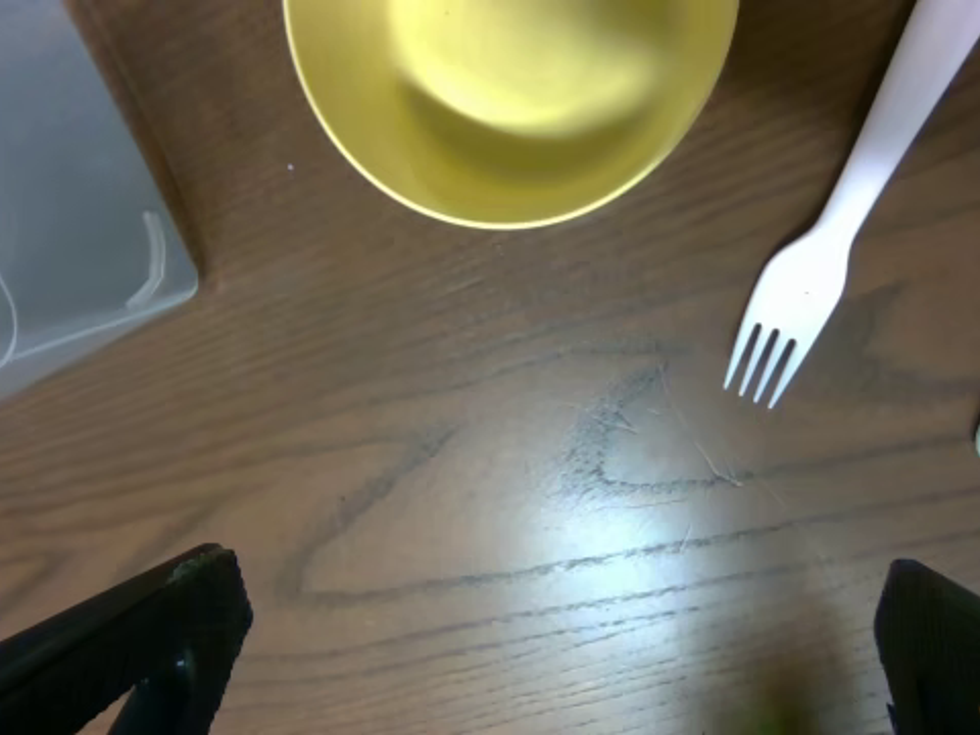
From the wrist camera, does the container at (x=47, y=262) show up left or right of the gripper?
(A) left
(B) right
(A)

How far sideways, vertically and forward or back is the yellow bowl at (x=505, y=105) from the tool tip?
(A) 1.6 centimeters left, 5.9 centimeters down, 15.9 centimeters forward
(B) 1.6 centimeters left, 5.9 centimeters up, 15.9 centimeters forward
(B)

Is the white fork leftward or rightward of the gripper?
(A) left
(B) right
(B)

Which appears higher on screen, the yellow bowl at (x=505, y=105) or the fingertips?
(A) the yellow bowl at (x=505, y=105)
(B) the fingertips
(A)

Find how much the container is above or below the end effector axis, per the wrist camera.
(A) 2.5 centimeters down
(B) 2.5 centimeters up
(B)

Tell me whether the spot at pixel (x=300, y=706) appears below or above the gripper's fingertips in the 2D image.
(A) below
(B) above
(A)

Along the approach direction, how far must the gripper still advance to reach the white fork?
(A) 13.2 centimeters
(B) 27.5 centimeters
(A)

